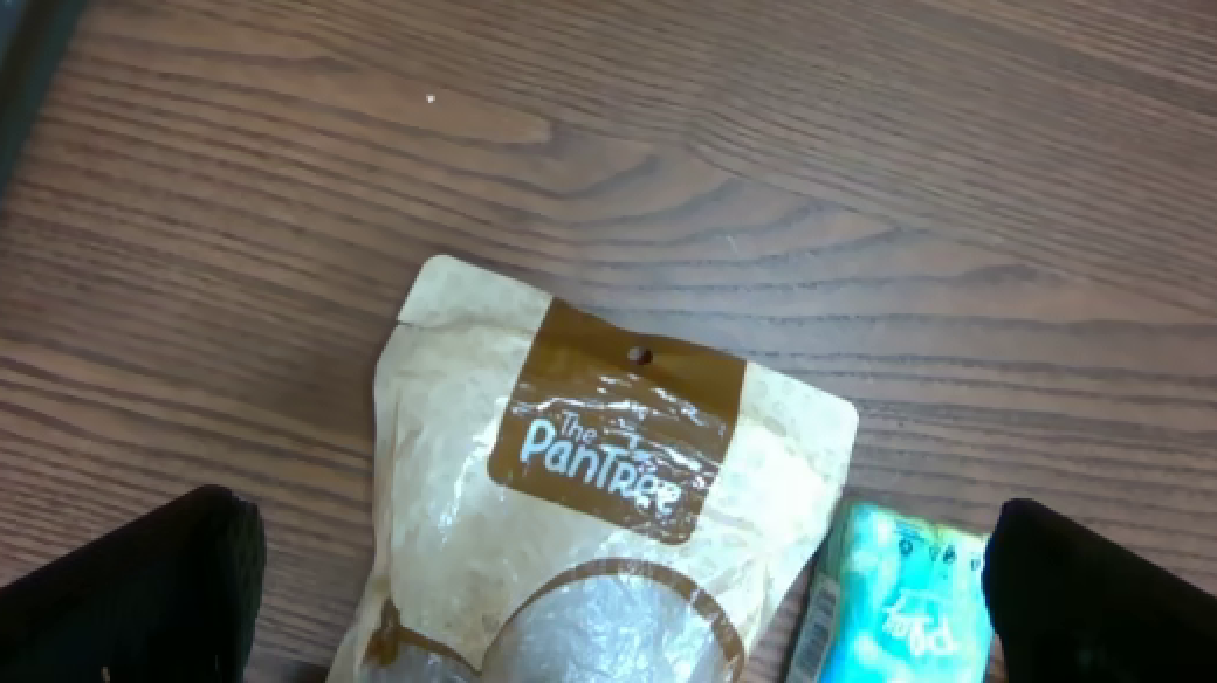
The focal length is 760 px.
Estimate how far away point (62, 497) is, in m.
0.24
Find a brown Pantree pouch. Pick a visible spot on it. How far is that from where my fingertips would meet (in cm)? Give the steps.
Where the fingertips would meet: at (611, 532), depth: about 9.5 cm
Brown Pantree pouch: at (612, 464), depth: about 23.0 cm
Forward = object depth - fingertip depth = 23.0 - 9.5 = 13.5 cm
Right of the fingertips: about -0.1 cm
Down from the fingertips: about 2.7 cm
Total distance = sqrt(forward^2 + right^2 + down^2) = sqrt(13.5^2 + (-0.1)^2 + 2.7^2) = 13.8 cm
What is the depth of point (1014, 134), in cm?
29.0
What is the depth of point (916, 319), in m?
0.27
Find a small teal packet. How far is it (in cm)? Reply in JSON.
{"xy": [899, 616], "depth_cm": 23.0}
